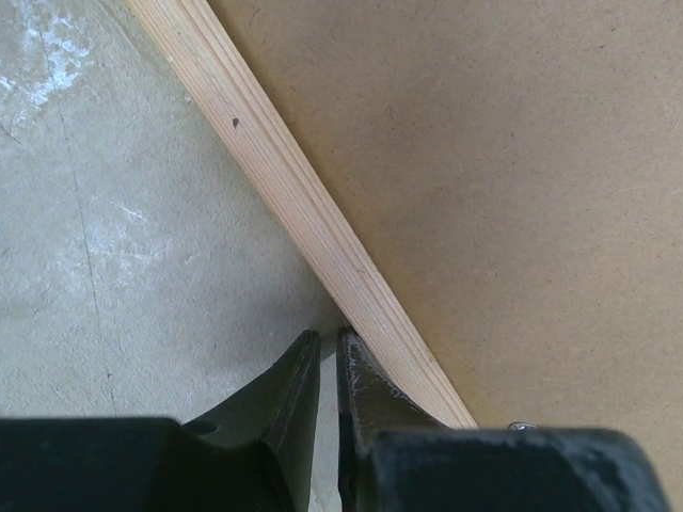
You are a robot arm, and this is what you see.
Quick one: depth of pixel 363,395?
8.9 centimetres
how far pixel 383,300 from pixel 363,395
5.1 centimetres
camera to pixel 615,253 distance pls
15.4 centimetres
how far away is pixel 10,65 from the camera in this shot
11.5 centimetres
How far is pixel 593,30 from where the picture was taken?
13.0 centimetres
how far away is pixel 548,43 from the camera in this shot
12.9 centimetres
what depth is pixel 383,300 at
13.7 centimetres
